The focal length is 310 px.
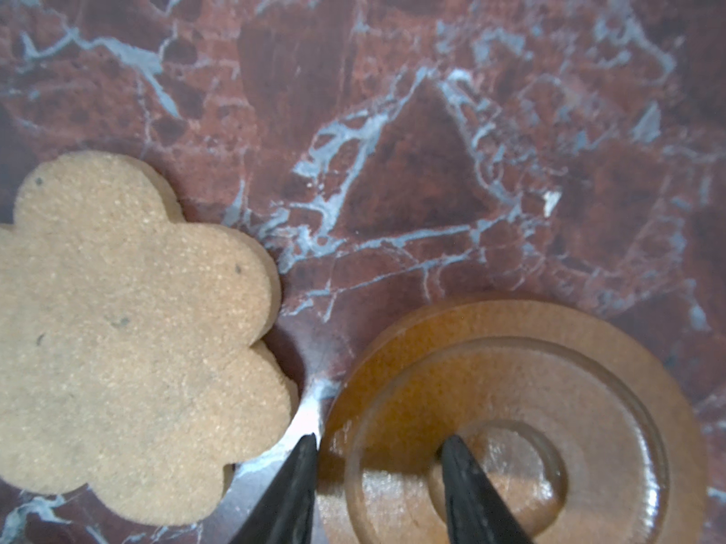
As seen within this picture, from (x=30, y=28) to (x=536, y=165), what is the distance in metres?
0.152

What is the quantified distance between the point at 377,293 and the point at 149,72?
0.297ft

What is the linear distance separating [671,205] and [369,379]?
9.3cm

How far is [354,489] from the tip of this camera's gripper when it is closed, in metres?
0.012

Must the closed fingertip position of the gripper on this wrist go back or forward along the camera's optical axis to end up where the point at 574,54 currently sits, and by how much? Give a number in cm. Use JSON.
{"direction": "back", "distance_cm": 1.7}

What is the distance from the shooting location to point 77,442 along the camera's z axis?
110mm

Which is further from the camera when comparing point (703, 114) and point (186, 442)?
point (186, 442)

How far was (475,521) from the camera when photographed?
0.205 feet

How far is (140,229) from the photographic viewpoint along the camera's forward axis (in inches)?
3.71

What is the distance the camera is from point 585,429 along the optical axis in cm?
8.1

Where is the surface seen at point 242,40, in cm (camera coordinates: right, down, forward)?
(-3.4, -6.1, 8.8)

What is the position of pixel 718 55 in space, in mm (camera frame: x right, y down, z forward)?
(88, -50, 73)

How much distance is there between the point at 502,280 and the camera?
88 millimetres

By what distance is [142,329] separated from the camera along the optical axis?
0.099 meters

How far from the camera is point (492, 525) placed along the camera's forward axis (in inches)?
2.32

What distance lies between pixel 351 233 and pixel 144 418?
0.090 metres

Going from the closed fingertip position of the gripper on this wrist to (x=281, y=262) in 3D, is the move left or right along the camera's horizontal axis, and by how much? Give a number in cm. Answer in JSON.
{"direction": "left", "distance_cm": 2.8}

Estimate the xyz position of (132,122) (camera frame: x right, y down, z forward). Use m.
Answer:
(-0.069, -0.042, 0.096)

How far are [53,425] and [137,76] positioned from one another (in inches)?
4.43

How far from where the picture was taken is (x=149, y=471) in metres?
0.108

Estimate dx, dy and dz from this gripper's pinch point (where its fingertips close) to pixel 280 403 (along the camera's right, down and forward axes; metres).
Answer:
(-0.028, -0.013, 0.002)

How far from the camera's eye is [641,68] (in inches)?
2.97

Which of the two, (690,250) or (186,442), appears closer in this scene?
(690,250)

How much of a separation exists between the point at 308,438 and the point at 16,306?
10.4 cm

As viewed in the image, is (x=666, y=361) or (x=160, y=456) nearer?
(x=666, y=361)
